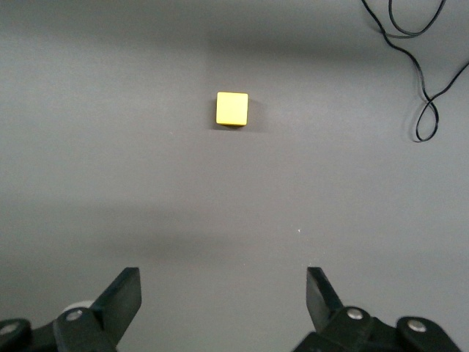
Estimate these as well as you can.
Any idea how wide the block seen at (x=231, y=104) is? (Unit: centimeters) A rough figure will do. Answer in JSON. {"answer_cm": 5}
